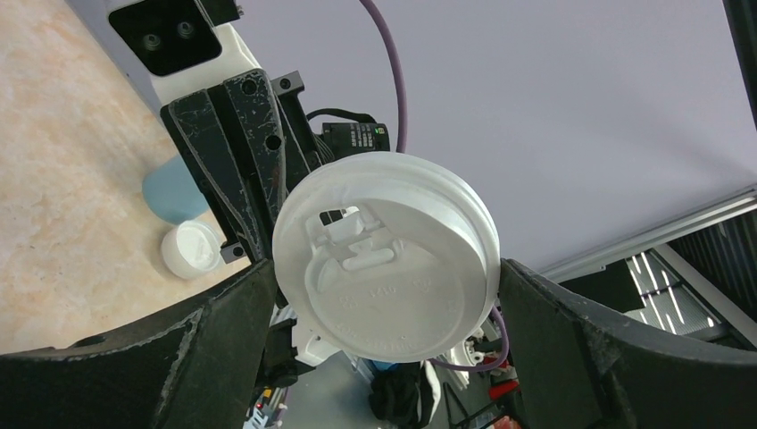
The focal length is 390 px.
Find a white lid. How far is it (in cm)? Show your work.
Position in the image: (387, 274)
Endpoints: (273, 256), (498, 256)
Size in pixels = 498 - 273 = 225 px
Physical size ≈ 8.0 cm
Depth = focal length × physical size / size in pixels = 390 × 8.0 / 225 = 13.9 cm
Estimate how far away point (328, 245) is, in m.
0.14
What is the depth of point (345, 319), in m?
0.15
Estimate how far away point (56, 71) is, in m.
0.59
